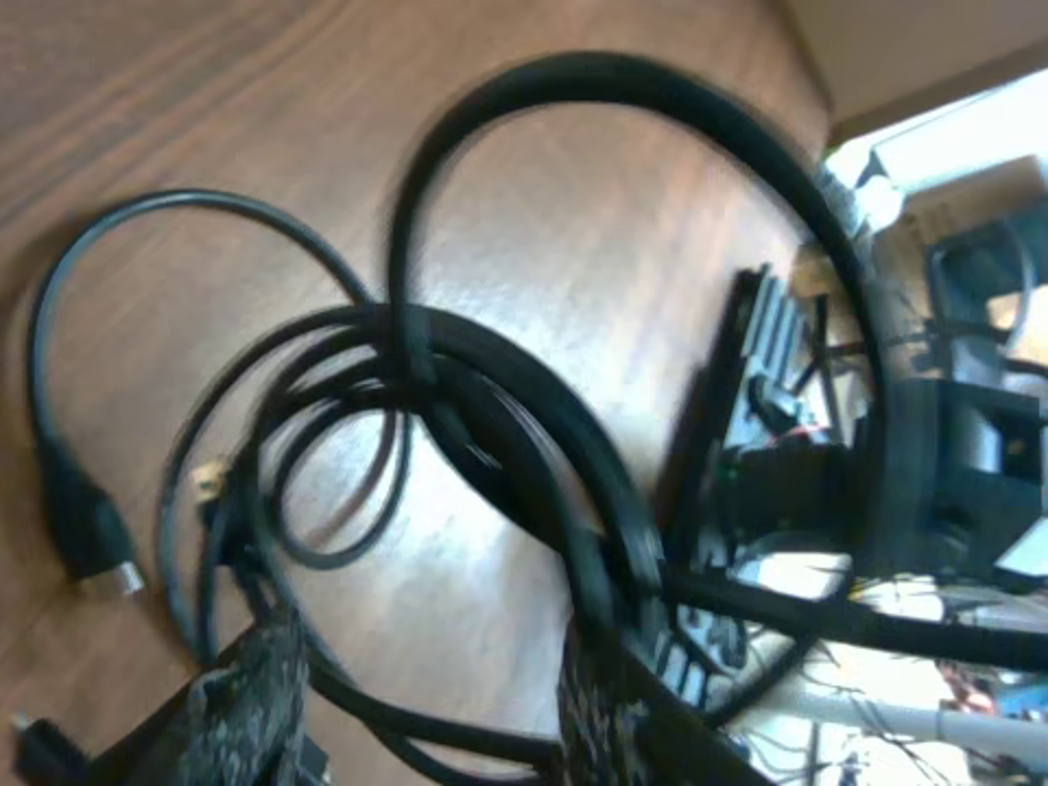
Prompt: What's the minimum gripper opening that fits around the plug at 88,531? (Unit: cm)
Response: 1.9

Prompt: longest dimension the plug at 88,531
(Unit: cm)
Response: 4.4

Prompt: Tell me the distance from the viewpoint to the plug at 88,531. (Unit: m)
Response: 0.215

